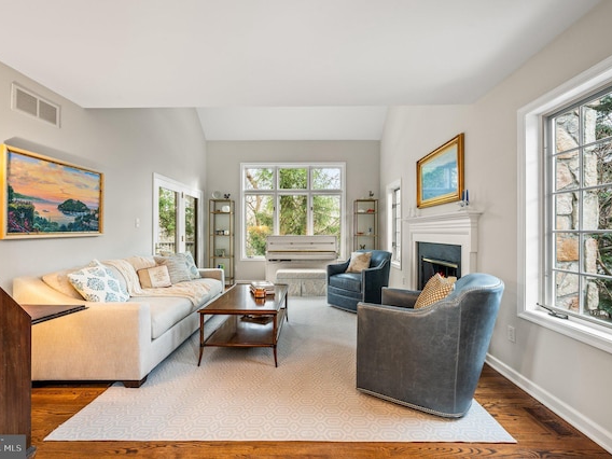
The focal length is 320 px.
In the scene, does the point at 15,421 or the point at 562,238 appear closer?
the point at 15,421

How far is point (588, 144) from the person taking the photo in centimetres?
202

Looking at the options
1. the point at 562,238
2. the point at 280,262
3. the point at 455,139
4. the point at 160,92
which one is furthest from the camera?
the point at 280,262

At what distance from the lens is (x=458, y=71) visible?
250 centimetres

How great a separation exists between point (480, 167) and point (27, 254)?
13.0 ft

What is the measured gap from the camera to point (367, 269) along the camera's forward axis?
443cm

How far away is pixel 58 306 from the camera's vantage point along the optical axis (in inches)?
75.9

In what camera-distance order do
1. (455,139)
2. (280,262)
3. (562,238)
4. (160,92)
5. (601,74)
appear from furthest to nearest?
(280,262) → (455,139) → (160,92) → (562,238) → (601,74)

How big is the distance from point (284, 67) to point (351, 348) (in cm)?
256

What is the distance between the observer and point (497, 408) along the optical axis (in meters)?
2.13

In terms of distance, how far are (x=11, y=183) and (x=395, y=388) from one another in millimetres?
3140

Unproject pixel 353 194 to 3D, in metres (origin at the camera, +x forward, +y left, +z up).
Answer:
(6.79, -0.99, 0.73)

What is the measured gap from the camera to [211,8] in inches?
69.6

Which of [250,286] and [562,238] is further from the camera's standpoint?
[250,286]

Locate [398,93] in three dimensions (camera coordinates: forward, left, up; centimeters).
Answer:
(290, -82, 121)

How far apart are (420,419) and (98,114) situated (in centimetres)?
405

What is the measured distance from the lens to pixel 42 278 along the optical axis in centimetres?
256

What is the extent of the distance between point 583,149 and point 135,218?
4.48m

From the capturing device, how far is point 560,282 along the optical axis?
2.26 metres

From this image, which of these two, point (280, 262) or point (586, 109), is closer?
point (586, 109)

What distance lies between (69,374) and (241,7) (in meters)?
2.70

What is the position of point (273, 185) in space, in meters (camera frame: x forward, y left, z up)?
(6.83, 0.70, 0.92)

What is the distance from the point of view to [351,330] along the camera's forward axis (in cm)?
372
